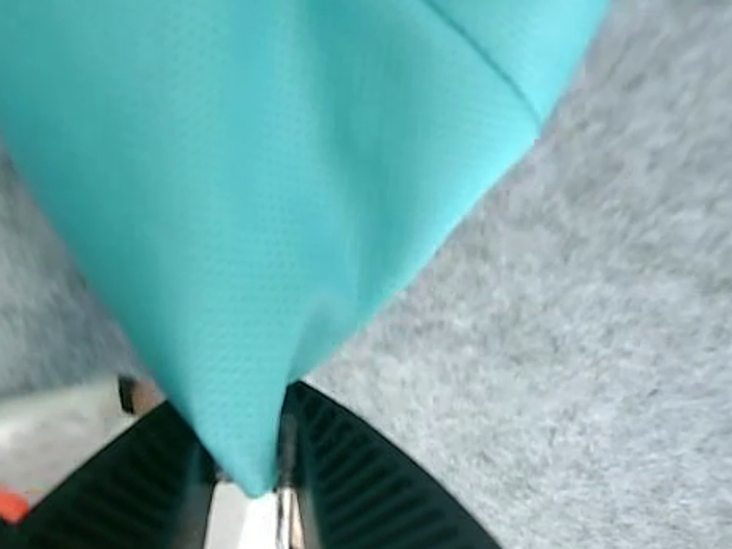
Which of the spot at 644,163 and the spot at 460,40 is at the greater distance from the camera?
spot at 644,163
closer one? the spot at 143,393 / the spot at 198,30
spot at 198,30
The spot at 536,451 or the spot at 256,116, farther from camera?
spot at 536,451
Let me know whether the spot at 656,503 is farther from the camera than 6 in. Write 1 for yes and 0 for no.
1
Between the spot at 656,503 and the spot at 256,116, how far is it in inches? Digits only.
6.6
